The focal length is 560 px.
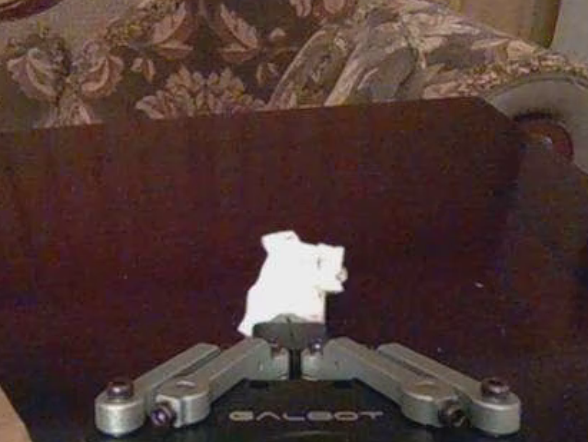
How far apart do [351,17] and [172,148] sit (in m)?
1.011

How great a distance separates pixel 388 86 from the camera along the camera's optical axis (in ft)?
2.741

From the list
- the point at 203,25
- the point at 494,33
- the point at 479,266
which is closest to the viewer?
the point at 479,266

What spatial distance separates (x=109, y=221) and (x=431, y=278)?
0.624 ft

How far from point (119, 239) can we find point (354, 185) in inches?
6.14

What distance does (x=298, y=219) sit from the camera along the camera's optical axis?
1.113 feet

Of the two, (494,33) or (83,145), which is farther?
(494,33)

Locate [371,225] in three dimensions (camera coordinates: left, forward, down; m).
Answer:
(-0.045, 0.336, 0.002)

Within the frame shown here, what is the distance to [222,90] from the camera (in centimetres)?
132.1

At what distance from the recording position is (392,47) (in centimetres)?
89.4

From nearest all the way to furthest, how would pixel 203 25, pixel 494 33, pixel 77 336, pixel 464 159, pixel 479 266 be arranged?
pixel 77 336 < pixel 479 266 < pixel 464 159 < pixel 494 33 < pixel 203 25

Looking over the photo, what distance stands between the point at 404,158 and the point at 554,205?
0.105 meters

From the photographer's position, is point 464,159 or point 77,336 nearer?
point 77,336

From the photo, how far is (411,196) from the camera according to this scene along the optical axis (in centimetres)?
36.4

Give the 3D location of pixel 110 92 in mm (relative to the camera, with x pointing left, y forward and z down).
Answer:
(434, 1290, -306)

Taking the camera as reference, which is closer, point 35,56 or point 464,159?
point 464,159

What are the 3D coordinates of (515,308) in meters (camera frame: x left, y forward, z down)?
(-0.106, 0.275, 0.042)

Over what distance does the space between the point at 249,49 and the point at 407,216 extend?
1.061 metres

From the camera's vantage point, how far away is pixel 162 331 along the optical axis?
0.258 meters

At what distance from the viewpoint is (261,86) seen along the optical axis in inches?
52.46

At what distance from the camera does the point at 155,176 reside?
0.383 meters

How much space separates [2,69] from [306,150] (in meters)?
1.166

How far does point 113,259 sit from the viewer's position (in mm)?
303
